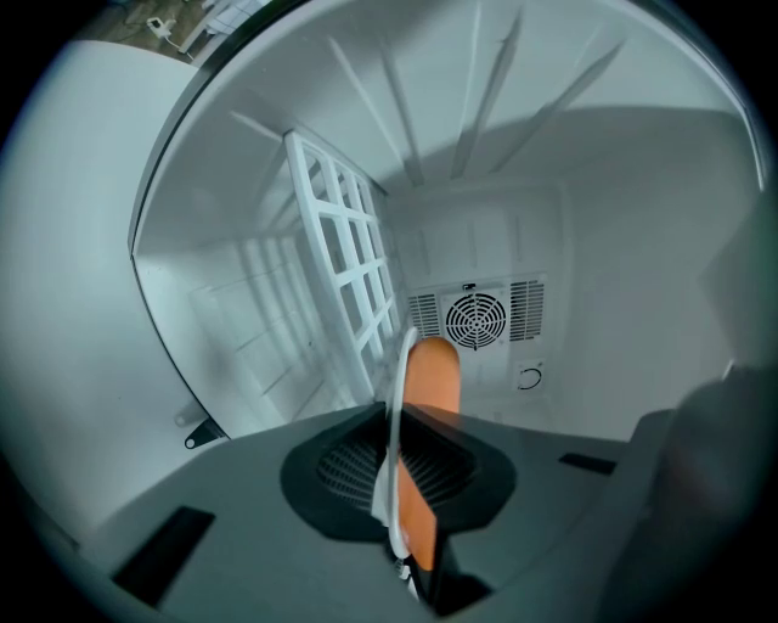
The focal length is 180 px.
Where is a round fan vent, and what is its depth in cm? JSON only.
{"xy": [477, 316], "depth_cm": 23.0}
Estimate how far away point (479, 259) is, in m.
0.206
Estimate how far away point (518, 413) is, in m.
0.250
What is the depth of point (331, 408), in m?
0.296
